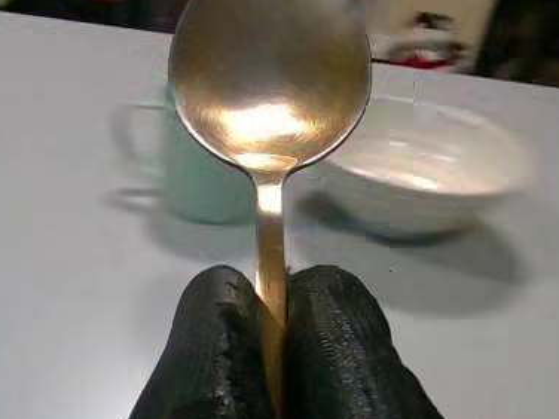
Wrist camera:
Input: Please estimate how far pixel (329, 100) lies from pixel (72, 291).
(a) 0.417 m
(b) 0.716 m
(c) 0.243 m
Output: c
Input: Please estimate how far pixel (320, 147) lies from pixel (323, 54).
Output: 0.021 m
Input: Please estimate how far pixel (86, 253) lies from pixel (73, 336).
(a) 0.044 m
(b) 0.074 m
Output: b
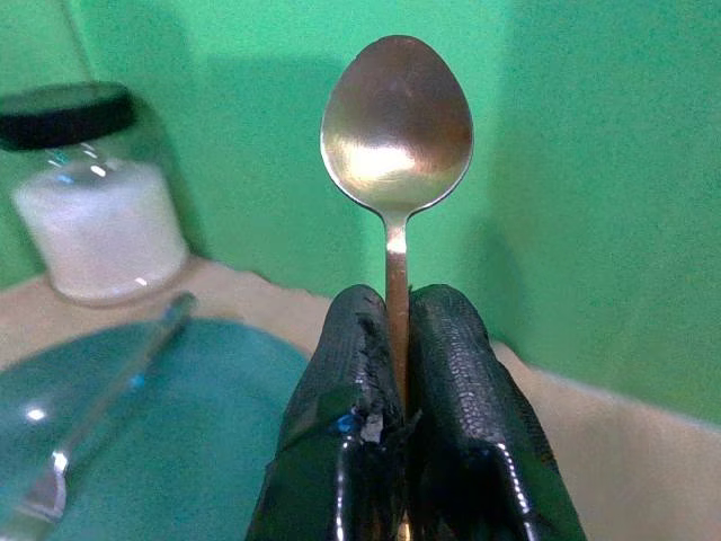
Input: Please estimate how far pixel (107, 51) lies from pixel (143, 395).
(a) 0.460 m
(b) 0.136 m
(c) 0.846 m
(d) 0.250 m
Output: d
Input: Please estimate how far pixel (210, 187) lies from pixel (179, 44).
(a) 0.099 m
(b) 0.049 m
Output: a
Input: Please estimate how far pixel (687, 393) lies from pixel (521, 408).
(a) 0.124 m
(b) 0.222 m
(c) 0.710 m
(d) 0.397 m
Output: b
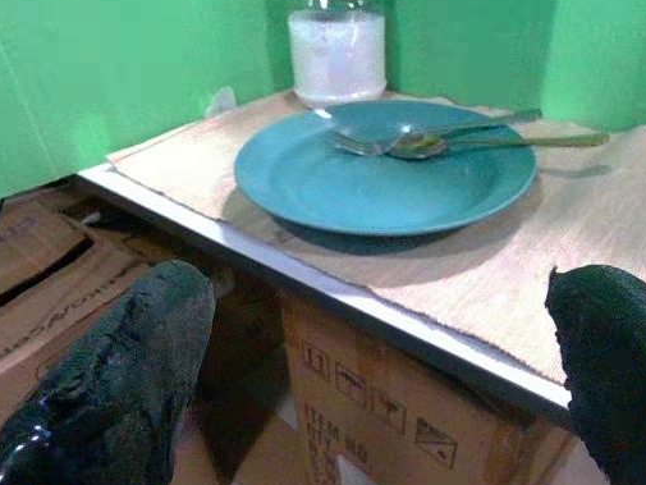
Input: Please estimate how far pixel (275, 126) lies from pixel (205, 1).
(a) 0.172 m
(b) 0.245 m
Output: a
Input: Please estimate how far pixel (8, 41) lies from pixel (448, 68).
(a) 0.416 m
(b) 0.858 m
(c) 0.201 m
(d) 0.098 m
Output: a
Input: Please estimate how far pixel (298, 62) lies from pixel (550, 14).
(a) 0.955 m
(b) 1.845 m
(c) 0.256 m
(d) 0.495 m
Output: c
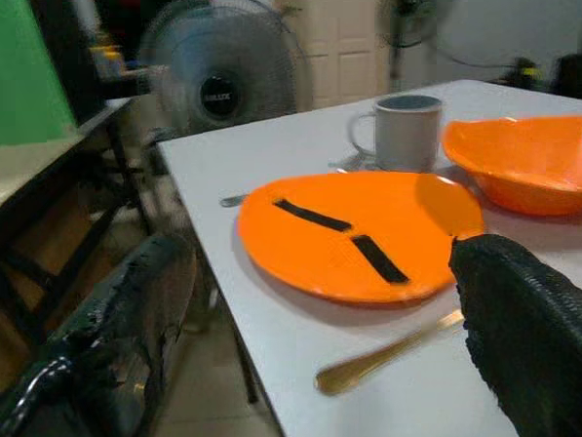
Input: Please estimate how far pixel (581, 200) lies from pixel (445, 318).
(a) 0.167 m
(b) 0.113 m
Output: a
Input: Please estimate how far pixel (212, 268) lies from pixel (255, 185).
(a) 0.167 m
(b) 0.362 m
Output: a
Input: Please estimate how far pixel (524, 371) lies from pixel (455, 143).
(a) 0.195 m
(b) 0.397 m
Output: b
